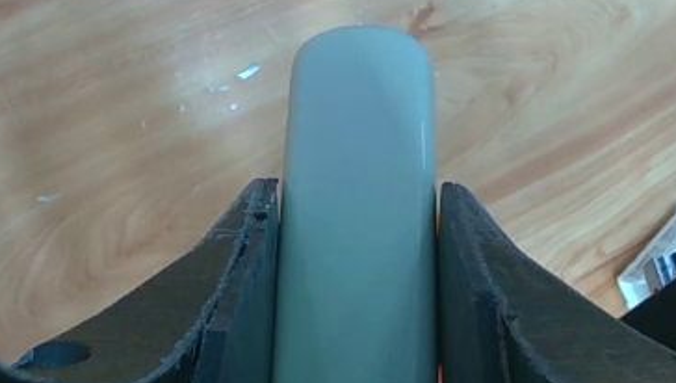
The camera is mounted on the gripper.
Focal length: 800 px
From where the picture was taken, the spot at (77, 162) is about 26.6 cm away.
Seen from the camera, the spot at (268, 331) lies at a depth of 12.3 cm.
The spot at (483, 144) appears at a camera distance of 33.6 cm.
The depth of the spot at (381, 62) is 14.7 cm.
The spot at (630, 108) is at a depth of 36.9 cm.
The distance from the camera to the spot at (182, 39) is 27.7 cm.
The depth of the spot at (6, 211) is 25.9 cm.
